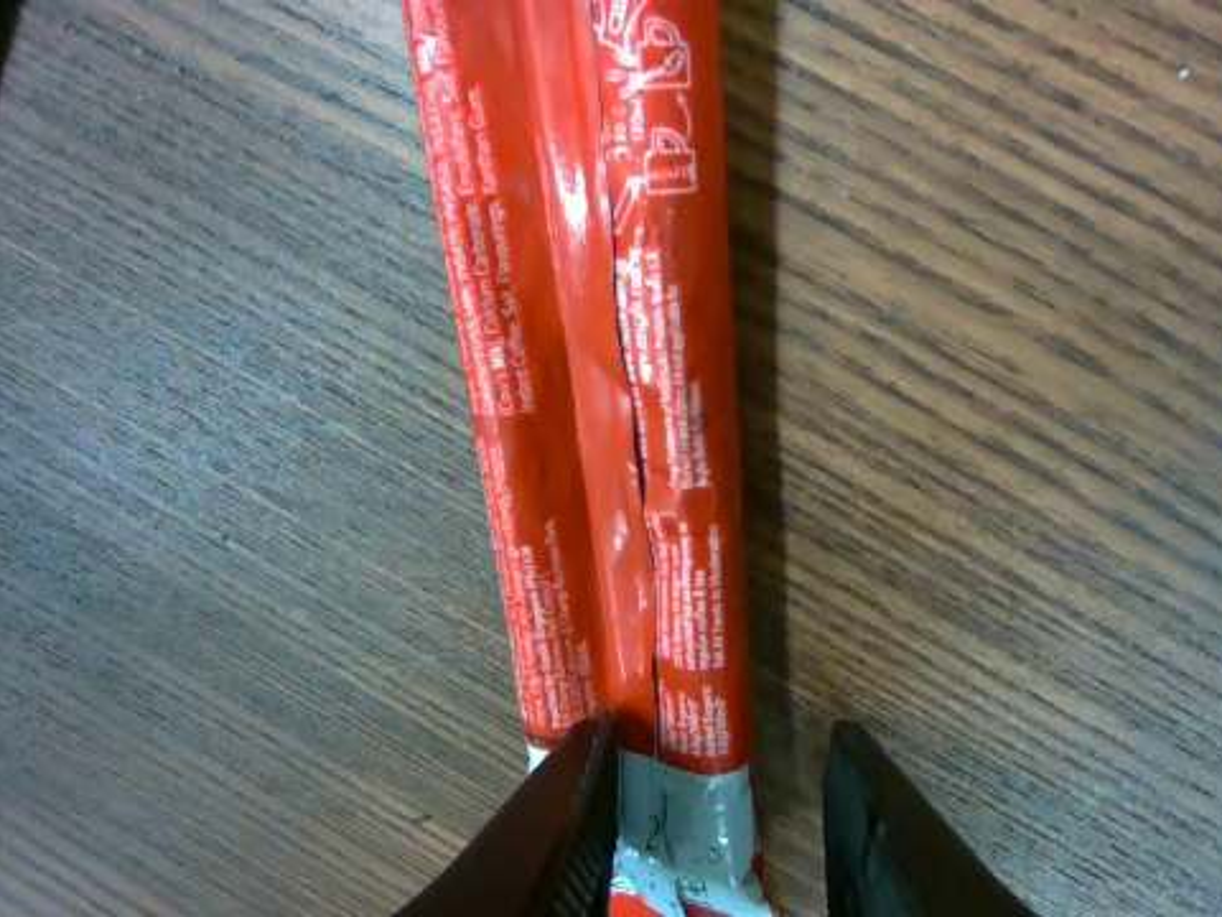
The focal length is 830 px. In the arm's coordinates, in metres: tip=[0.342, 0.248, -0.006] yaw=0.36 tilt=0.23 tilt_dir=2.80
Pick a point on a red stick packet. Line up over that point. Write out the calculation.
Red stick packet: pixel (566, 87)
Where the gripper would land: (718, 759)
Offset right in the image ≈ -0.014 m
Offset up in the image ≈ 0.071 m
Image right, in the arm's axes = (cos(yaw), sin(yaw)) = (cos(0.36), sin(0.36)) = (0.936, 0.352)
Image up, in the arm's axes = (-sin(yaw), cos(yaw)) = (-0.352, 0.936)
Move = offset right * image right + offset up * image up = -0.014 * (0.936, 0.352) + 0.071 * (-0.352, 0.936) = (-0.038, 0.062) m
Target = tip + move = (0.342, 0.248) + (-0.038, 0.062) = (0.304, 0.310) m
Distance to move = sqrt((-0.038)^2 + 0.062^2) = 0.073 m
Already lined up (within 0.02 m)? 0.073 >= 0.02, so no
